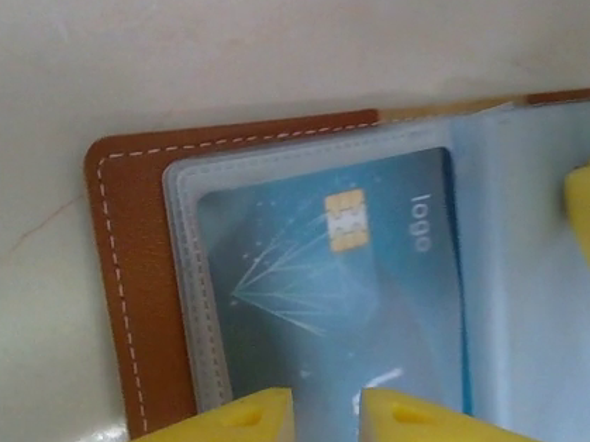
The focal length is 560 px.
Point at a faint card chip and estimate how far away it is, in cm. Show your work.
Location: (347, 209)
Edge pixels: (343, 193), (351, 248)
Size in the image = √((351 - 343)² + (248 - 193)²) = 56 px
Physical size ≈ 1.1 cm
Distance from the camera = focal length · physical size / size in the image = 560 · 1.1 / 56 = 11.0 cm
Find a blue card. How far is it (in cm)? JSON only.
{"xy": [334, 262], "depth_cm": 10.5}
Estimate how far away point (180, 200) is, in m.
0.096
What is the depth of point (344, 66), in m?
0.112
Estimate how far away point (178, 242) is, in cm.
9.7
